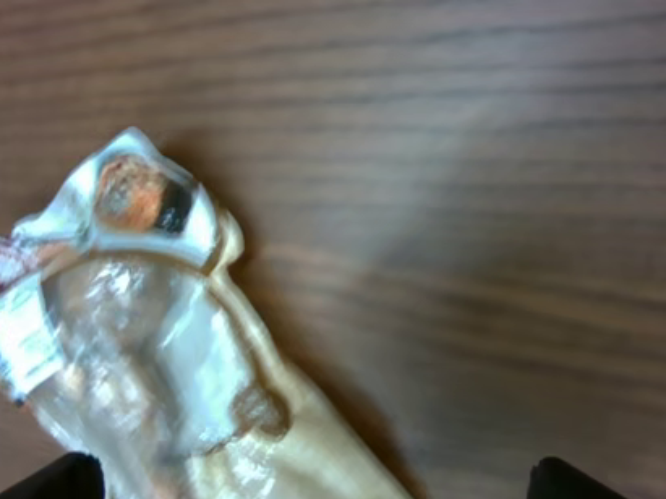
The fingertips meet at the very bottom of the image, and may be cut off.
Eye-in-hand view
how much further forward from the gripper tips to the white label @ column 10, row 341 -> 10.2 cm or so.
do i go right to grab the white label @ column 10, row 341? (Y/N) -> N
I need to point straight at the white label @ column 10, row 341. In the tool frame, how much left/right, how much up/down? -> You'd move 11.9 cm left and 3.1 cm down.
